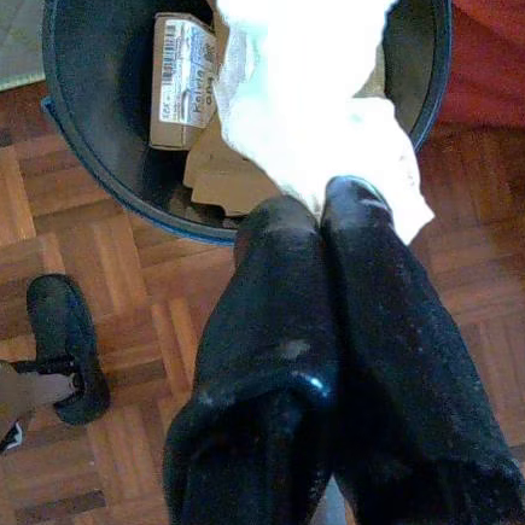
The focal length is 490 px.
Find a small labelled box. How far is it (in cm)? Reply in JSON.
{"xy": [182, 79], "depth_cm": 46.8}
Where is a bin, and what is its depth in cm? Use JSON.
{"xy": [79, 92], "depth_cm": 37.5}
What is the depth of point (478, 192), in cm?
62.6
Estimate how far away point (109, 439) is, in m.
0.638
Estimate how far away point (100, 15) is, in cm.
40.0
